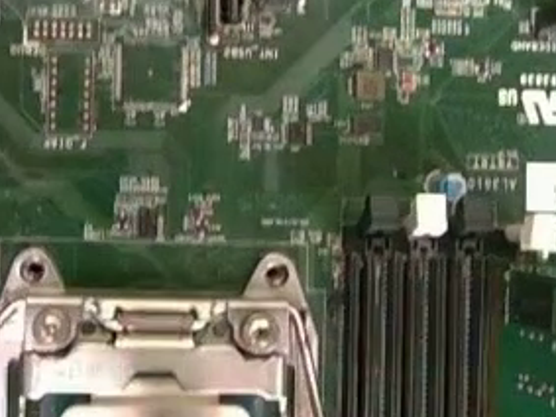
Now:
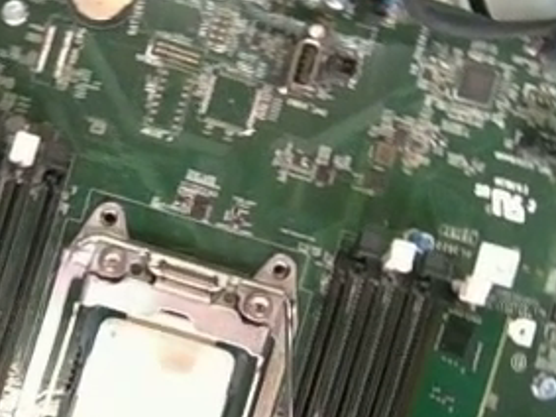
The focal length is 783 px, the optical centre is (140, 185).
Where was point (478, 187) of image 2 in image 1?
[501, 95]
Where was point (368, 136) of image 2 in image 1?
[341, 69]
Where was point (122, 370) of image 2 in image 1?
out of view
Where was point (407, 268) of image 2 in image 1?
[442, 229]
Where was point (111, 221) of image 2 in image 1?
[36, 274]
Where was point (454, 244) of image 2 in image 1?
[491, 177]
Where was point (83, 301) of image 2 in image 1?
[28, 394]
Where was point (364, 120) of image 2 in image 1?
[330, 50]
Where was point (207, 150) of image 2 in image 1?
[137, 145]
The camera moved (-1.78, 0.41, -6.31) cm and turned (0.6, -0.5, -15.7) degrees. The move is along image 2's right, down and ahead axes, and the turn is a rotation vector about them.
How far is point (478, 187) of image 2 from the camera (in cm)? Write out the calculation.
Same point in image 1: (501, 95)
Lens distortion: small
Corrected for the turn = (501, 95) rotated by (-0.6, 0.5, 15.7) degrees = (519, 205)
Disparity in x = 519 - 478 = 41 px
Pixels from centre = 519 - 140 = 379 px
Depth = (focal length · move right - pixels from centre · move ahead) / disparity = (783 · (-1.78) - 379 · (-6.31)) / 41 = (-1393.74 - (-2391.49)) / 41 = 997.75 / 41 = 24.3 cm
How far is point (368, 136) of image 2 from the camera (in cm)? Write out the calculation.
Same point in image 1: (341, 69)
Lens distortion: small
Corrected for the turn = (341, 69) rotated by (-0.6, 0.5, 15.7) degrees = (371, 137)
Disparity in x = 371 - 368 = 3 px, too small to triangulate
Depth by eye ≈ 24.6 cm
